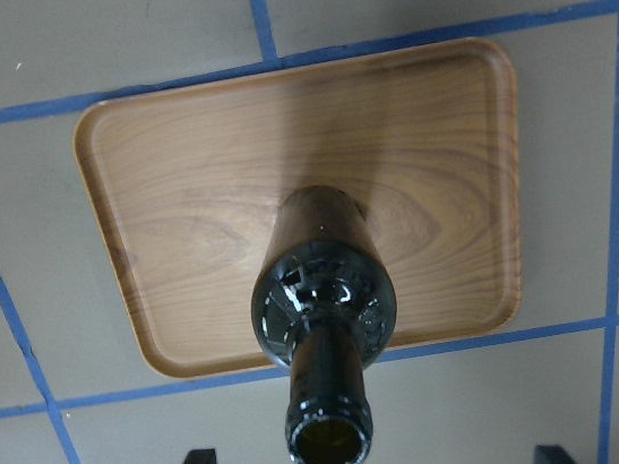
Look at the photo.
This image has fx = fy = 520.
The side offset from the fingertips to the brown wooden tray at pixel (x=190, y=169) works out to 5 inches left.
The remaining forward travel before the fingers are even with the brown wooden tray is 9 inches.
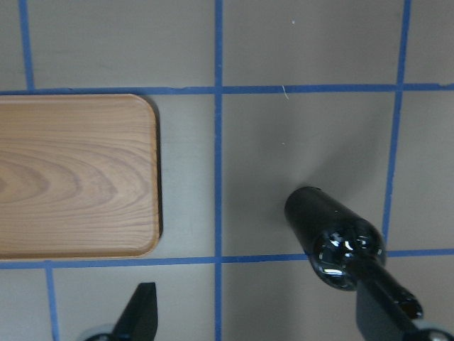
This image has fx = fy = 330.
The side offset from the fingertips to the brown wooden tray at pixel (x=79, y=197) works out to 9 inches left.
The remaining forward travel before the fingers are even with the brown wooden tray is 11 inches.
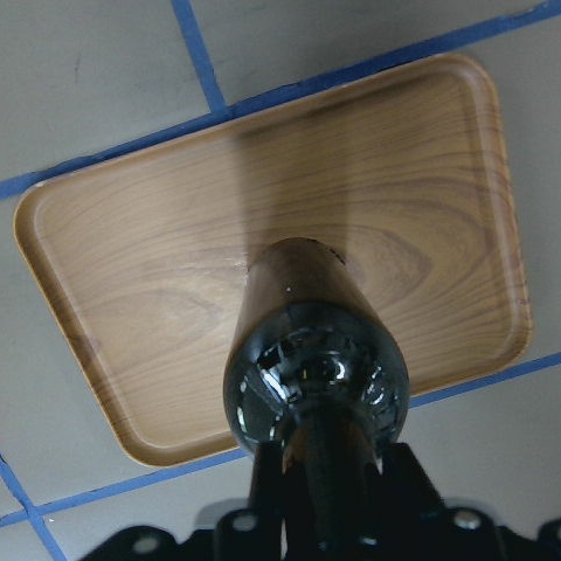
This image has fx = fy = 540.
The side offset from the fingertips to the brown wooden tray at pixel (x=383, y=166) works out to 2 inches right.
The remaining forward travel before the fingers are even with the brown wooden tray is 8 inches.
